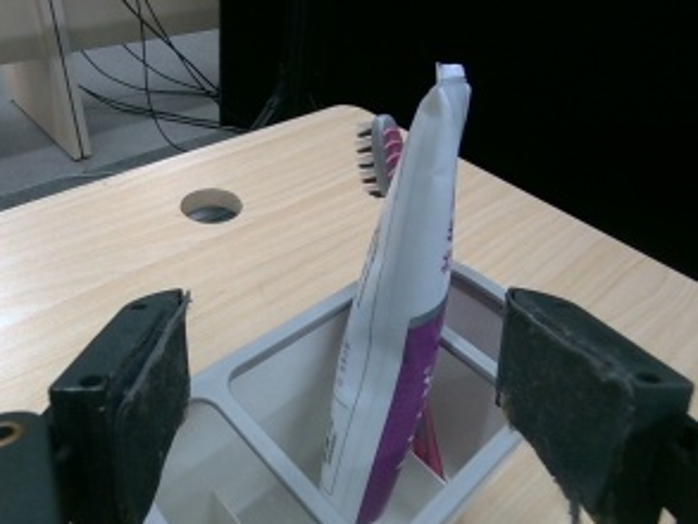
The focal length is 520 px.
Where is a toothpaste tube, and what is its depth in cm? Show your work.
Location: (399, 308)
Endpoints: (358, 284), (444, 301)
Size in the image = √((444 - 358)² + (301 - 284)²) = 88 px
True size ≈ 2.9 cm
Distance from the camera = focal length · true size / size in the image = 520 · 2.9 / 88 = 17.1 cm
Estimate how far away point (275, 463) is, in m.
0.140
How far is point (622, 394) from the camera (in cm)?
6.6
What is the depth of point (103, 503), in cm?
6.9
